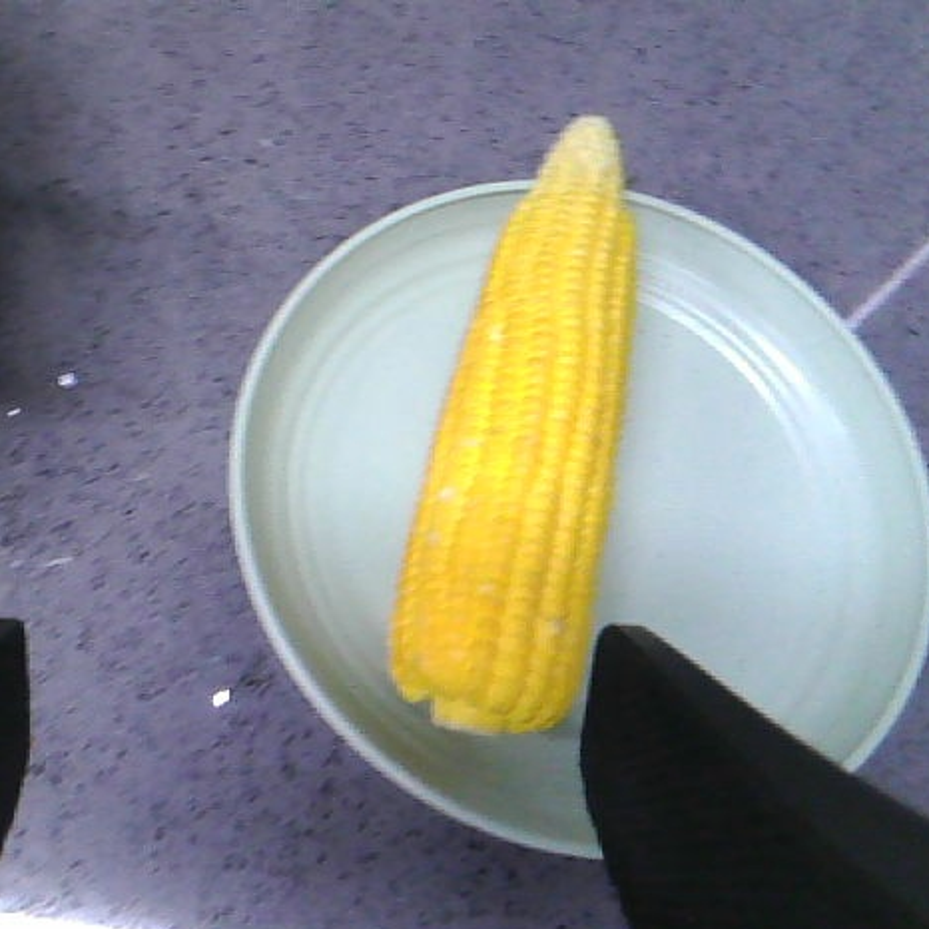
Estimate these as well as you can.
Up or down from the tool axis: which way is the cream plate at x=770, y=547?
down

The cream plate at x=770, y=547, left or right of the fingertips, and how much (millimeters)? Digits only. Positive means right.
135

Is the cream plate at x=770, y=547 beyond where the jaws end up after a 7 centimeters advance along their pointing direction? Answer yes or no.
yes

